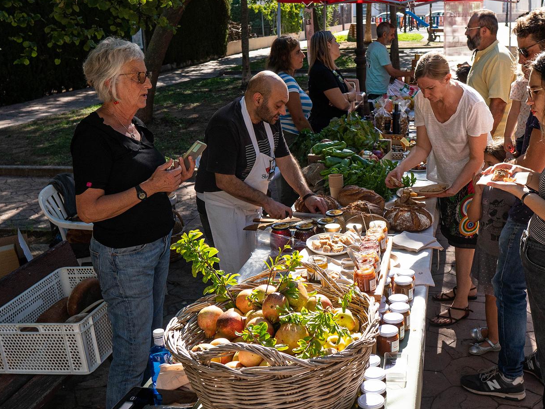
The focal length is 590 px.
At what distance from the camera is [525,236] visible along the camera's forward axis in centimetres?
272

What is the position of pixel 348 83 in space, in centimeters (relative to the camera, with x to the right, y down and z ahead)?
(111, -174, 842)

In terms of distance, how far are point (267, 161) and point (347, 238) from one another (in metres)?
0.92

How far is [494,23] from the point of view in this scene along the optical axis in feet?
17.3

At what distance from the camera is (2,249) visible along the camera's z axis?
16.0 feet

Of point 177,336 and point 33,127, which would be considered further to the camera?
point 33,127

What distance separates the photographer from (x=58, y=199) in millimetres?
5124

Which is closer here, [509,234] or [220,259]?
[509,234]

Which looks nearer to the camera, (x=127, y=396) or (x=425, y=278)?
(x=127, y=396)

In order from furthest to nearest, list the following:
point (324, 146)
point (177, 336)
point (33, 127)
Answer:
1. point (33, 127)
2. point (324, 146)
3. point (177, 336)

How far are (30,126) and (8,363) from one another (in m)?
10.4

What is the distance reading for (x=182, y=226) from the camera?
570 cm

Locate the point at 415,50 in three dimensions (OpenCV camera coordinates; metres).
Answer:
(6.38, -6.89, 25.80)

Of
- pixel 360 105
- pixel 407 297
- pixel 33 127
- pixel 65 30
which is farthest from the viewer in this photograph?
pixel 33 127

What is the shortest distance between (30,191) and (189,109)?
6167mm

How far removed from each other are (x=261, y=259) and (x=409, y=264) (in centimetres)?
85

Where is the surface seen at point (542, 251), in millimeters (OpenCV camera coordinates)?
(1198, 210, 2554)

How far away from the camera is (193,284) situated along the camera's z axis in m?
5.39

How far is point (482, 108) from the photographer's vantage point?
376 cm

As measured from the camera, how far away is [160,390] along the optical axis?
234 centimetres

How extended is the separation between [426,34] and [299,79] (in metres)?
22.1

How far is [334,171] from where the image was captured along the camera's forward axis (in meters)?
4.36

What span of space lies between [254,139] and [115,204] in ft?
3.93
